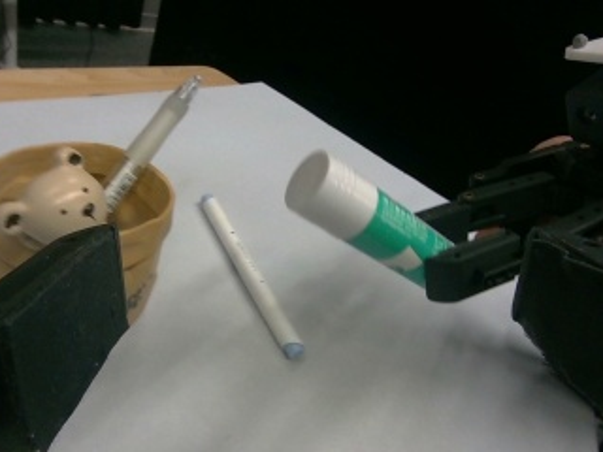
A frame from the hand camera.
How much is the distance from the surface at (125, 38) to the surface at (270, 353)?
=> Roughly 99.3 inches.
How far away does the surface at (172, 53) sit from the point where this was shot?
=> Roughly 56.2 inches.
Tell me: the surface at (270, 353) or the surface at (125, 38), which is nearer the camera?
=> The surface at (270, 353).
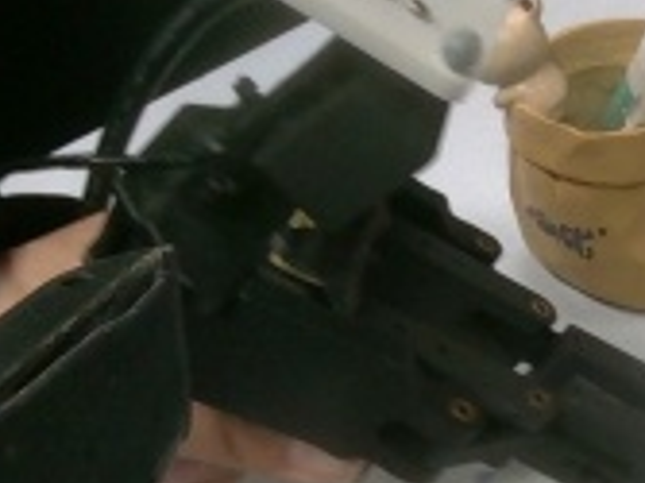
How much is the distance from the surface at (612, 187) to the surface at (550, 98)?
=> Roughly 1.4 inches.
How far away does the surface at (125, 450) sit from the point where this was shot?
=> Roughly 3.2 inches.
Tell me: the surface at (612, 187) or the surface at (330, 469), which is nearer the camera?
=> The surface at (330, 469).
